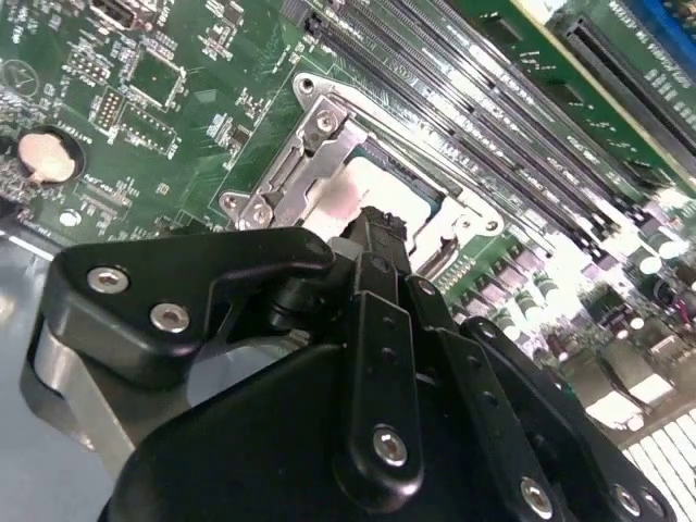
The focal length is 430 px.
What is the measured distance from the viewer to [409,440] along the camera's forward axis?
6.6cm

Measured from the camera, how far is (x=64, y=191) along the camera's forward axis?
17.6 cm

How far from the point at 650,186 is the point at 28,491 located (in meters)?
0.354

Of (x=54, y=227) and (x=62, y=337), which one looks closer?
(x=62, y=337)

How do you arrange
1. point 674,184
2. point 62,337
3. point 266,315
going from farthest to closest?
point 674,184 > point 266,315 > point 62,337

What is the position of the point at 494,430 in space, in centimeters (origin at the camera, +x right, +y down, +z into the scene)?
(2.6, 3.0, 7.5)

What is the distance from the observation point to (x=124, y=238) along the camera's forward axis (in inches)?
7.36

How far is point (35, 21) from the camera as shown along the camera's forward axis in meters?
0.144

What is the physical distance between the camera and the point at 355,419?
6.4 centimetres

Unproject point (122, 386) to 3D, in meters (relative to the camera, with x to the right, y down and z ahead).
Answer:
(-0.035, 0.020, 0.067)

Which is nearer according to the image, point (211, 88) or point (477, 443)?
point (477, 443)

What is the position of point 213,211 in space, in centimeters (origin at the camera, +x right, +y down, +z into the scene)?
(-5.5, -2.0, 18.0)

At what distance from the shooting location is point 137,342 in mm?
64

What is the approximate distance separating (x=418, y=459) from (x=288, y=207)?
123 millimetres

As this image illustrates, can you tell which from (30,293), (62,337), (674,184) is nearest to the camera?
(62,337)

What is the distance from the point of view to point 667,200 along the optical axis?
0.521ft

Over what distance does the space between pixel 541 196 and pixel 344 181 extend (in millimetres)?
80

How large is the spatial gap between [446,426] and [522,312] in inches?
5.28

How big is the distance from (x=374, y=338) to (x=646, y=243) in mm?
163

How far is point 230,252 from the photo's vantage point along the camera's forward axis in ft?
0.300

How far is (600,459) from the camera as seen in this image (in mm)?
84

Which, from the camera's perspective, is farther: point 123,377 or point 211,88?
point 211,88

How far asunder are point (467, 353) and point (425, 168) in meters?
0.091
